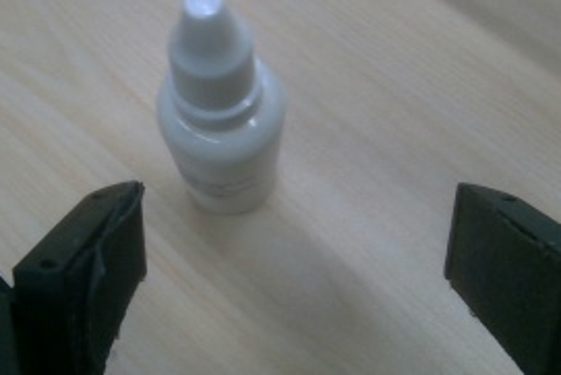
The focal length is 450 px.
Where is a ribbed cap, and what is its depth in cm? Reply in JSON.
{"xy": [210, 42], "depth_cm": 7.8}
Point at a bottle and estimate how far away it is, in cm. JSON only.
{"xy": [222, 96], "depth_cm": 9.0}
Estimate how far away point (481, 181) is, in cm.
15.1
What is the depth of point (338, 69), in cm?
16.3
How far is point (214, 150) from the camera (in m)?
0.101
